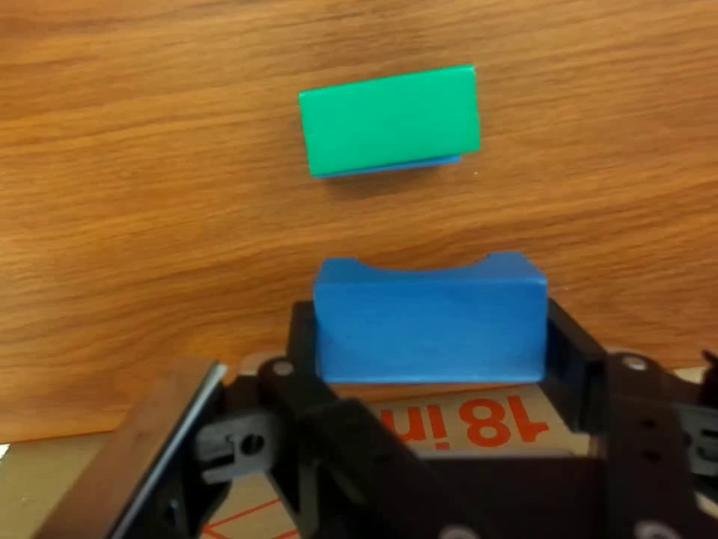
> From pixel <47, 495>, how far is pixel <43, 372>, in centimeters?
Around 6.2 cm, point to point.
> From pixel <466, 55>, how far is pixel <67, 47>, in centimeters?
Around 17.6 cm, point to point.
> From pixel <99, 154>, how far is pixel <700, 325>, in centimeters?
Around 30.5 cm, point to point.
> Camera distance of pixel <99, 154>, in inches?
I'd estimate 10.0 in.
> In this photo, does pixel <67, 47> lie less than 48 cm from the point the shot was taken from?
Yes
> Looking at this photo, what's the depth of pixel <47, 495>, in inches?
10.6 in.
